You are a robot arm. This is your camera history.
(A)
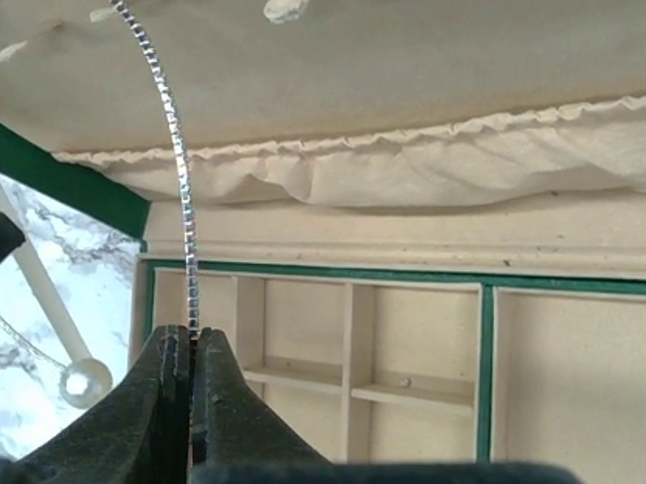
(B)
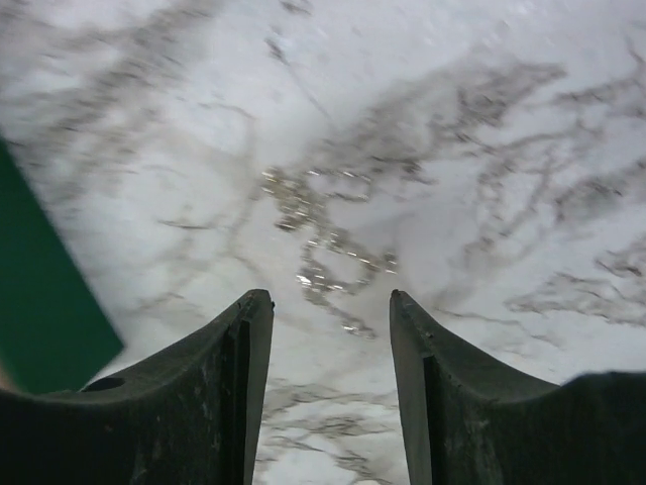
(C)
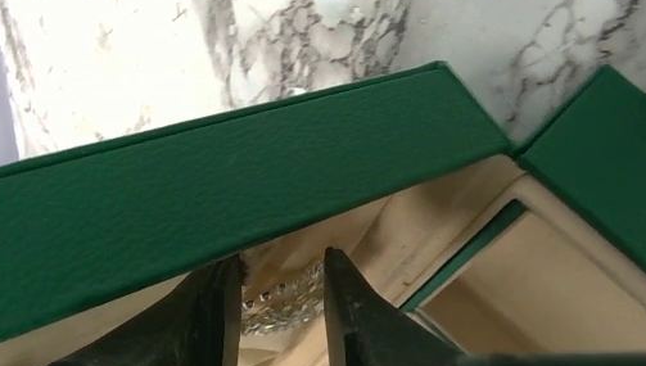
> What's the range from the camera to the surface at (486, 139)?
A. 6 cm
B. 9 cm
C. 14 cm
C.
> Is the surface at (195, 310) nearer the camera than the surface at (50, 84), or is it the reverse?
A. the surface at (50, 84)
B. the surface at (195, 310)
B.
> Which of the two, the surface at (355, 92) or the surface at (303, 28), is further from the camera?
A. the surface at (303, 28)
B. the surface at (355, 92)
A.
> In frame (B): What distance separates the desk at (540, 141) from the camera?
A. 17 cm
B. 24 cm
A.
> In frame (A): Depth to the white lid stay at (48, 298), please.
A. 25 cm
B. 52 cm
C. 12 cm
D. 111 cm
A.
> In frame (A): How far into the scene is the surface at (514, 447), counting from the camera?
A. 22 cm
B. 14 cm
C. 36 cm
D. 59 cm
A.
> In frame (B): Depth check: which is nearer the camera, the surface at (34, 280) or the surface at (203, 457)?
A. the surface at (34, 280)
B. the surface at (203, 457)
B.
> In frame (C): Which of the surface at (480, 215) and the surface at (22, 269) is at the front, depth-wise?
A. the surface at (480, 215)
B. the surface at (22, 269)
B.
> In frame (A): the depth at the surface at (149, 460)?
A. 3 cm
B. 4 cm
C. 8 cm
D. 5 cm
C.
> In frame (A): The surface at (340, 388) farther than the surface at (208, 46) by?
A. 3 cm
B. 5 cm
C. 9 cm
C.
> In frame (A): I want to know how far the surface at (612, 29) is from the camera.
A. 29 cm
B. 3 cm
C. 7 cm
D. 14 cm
D.
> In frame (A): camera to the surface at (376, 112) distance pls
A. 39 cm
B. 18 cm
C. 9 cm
B.
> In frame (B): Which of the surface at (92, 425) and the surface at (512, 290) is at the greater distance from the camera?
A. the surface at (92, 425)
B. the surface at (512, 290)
B.
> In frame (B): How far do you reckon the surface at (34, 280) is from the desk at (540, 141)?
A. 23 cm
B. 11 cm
A.
